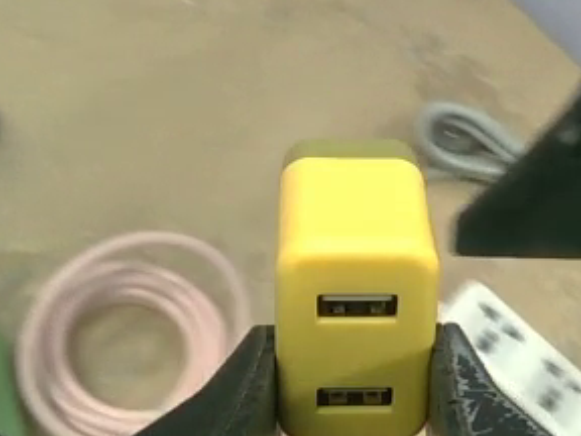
How much more distant than pixel column 77, row 422 is pixel column 164, row 35?
(1) 29 centimetres
(2) 17 centimetres
2
How much greater is the camera distance to pixel column 551, row 19 than to pixel column 378, row 342?
(1) 105 centimetres
(2) 60 centimetres
2
What is the distance between pixel column 551, row 19 and pixel column 164, row 35, measured point to point?
(1) 68 centimetres
(2) 21 centimetres
(3) 38 centimetres
3
Estimate the distance from the camera to pixel column 343, row 221.
(1) 2 centimetres
(2) 12 centimetres
(3) 7 centimetres
(4) 4 centimetres
2
Give an estimate of the distance between pixel column 378, row 342 and pixel column 571, row 354.
(1) 23 centimetres
(2) 42 centimetres
(3) 77 centimetres
(4) 12 centimetres
2
